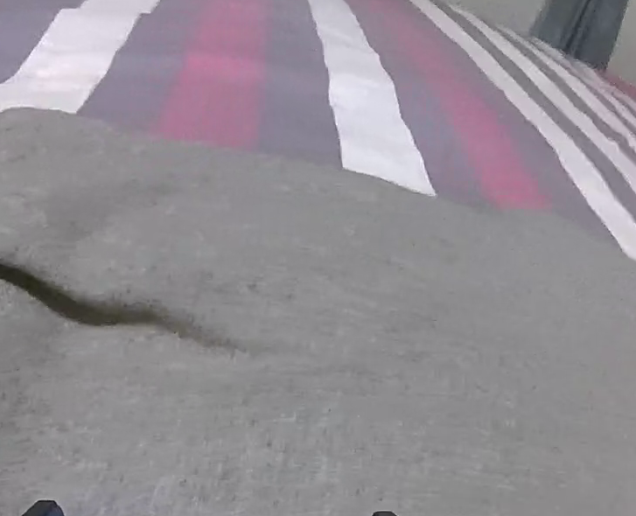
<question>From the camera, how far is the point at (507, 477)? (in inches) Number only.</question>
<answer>6.7</answer>
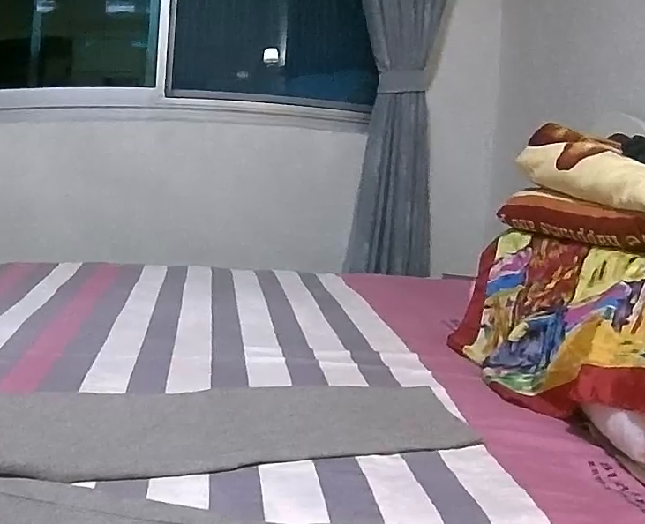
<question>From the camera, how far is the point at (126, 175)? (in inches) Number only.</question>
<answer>86.1</answer>
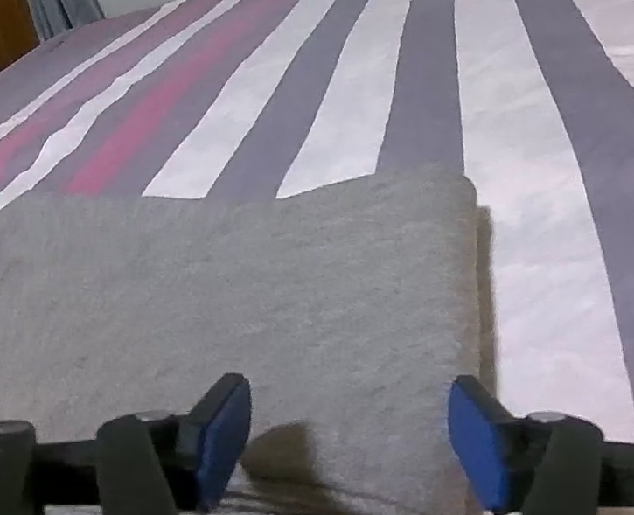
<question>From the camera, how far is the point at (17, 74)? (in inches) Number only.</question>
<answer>44.3</answer>
